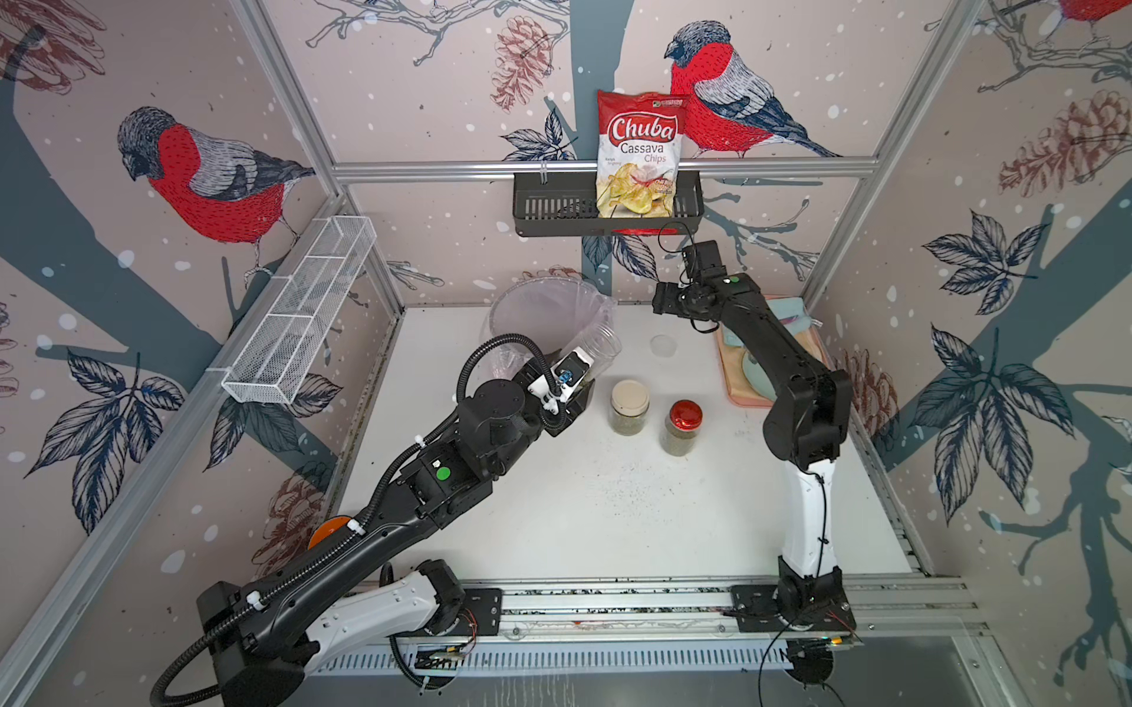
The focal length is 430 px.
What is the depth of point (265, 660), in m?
0.39
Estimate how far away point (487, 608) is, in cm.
74.5
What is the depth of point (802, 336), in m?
1.16
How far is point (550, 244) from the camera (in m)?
1.14
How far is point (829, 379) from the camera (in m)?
0.57
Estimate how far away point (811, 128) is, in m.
0.92
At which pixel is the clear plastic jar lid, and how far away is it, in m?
(662, 346), 1.154 m
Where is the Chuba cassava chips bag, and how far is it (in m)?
(639, 133), 0.858 m
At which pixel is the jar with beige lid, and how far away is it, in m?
(629, 400), 0.901 m
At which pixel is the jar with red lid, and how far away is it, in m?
(681, 427), 0.849 m
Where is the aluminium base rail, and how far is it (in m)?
(532, 607), 0.763 m
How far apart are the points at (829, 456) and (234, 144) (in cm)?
106.4
